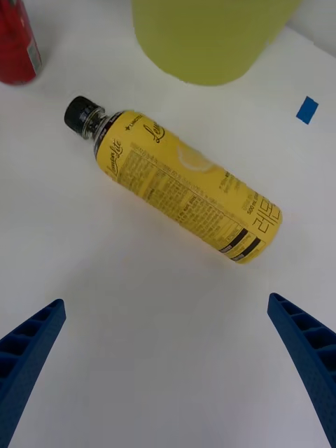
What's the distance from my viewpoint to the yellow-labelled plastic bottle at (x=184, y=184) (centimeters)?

22.1 cm.

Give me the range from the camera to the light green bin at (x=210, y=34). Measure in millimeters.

247 mm.

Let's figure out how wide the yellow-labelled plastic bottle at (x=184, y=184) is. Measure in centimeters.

5.9 cm.

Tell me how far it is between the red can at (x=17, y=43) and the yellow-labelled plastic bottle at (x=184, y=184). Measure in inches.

7.4 in.

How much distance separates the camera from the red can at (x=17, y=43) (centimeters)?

23.2 cm.

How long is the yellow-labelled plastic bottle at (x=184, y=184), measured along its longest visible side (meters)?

0.207 m.

